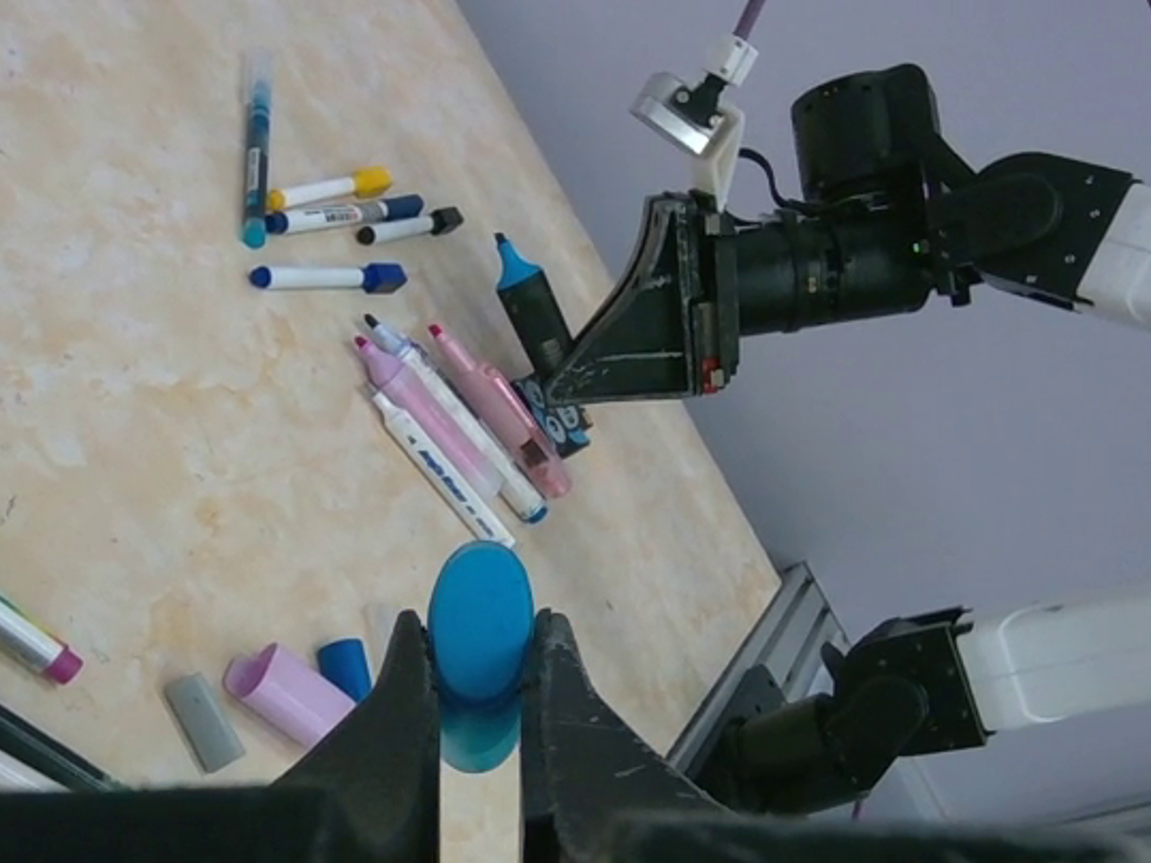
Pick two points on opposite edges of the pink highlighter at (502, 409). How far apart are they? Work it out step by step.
Actual size ≈ 11.8 cm
Endpoints: (432, 325), (569, 489)
Apparent size = √((569 − 432)² + (489 − 325)²) = 214 px
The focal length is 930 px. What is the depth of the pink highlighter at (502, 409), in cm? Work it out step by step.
Distance from the camera = focal length × actual size ÷ apparent size = 930 × 11.8 ÷ 214 = 51.3 cm
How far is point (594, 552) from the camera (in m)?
0.55
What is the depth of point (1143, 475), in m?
0.69
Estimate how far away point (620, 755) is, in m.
0.09
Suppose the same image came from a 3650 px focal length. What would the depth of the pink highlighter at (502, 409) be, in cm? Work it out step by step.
Distance from the camera = focal length × actual size ÷ apparent size = 3650 × 11.8 ÷ 214 = 201.3 cm
